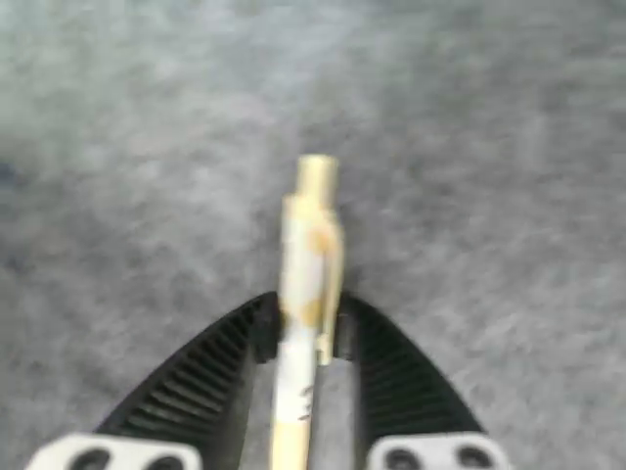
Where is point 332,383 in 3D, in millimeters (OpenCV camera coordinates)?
(3, 45, 135)

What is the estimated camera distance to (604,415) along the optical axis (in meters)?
0.14

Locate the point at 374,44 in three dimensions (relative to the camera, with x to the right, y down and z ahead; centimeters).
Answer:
(1.1, -4.2, 9.6)

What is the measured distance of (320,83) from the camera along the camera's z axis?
9.9cm

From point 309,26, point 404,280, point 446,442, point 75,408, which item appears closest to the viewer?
point 446,442

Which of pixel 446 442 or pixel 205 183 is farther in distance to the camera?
pixel 205 183

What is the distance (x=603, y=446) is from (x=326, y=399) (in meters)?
0.09

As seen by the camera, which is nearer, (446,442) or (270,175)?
(446,442)

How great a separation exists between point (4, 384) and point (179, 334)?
0.201 ft

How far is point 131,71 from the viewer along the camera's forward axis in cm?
9.9

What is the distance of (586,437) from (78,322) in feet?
0.53

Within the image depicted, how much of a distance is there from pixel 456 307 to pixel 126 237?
91 mm

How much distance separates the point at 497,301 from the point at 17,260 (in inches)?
5.16

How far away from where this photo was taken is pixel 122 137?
10.5 cm

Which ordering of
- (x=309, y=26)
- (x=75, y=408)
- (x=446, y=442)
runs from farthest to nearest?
(x=75, y=408), (x=309, y=26), (x=446, y=442)

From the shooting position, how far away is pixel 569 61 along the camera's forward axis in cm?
9.7

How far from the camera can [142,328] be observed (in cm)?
12.7

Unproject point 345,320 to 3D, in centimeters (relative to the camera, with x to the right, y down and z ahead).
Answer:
(0.6, 2.1, 11.2)

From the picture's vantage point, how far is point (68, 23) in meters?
0.10

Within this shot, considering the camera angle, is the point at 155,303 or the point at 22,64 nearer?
the point at 22,64

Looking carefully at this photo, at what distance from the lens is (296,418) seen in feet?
0.42

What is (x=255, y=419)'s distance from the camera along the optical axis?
14.2 centimetres

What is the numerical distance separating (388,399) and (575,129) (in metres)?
0.07
